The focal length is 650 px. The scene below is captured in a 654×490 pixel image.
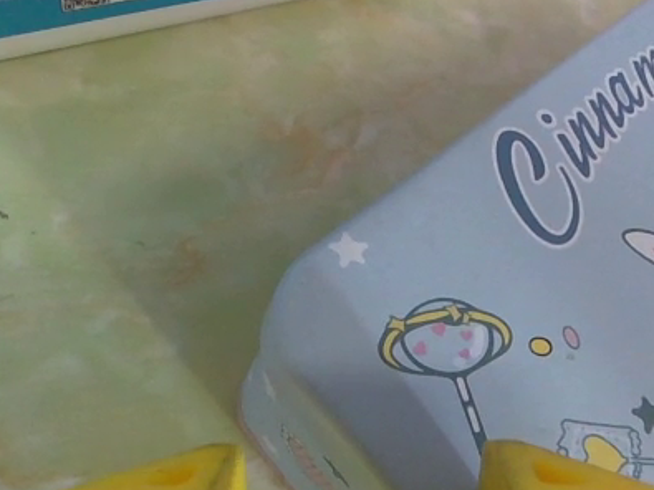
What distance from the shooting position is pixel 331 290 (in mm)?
99

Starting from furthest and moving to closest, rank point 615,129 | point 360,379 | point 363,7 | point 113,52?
point 363,7 > point 113,52 > point 615,129 > point 360,379

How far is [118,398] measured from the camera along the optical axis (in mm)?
158

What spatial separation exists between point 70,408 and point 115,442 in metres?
0.013

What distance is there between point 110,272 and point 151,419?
0.039 meters

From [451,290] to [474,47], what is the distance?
15.5 centimetres

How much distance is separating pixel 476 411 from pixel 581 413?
0.061 ft

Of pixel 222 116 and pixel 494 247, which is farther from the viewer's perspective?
pixel 222 116

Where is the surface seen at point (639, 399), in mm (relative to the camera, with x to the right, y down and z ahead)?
(51, 25, 105)

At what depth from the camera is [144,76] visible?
0.194 metres

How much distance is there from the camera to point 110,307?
166mm

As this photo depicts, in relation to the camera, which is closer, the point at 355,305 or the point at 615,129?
the point at 355,305

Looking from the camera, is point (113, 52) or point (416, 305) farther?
point (113, 52)

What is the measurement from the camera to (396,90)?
8.47 inches

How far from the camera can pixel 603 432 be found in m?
0.101

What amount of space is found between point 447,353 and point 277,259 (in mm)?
90

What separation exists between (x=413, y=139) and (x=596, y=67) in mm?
81

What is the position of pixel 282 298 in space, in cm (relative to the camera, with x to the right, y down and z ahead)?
(-0.7, 0.8, 10.0)

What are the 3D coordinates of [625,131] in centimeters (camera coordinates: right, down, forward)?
(6.0, -2.3, 12.8)

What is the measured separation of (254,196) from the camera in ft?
0.616

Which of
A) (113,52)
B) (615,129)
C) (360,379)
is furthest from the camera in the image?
(113,52)

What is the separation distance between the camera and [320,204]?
192 mm

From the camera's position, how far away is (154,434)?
0.515ft
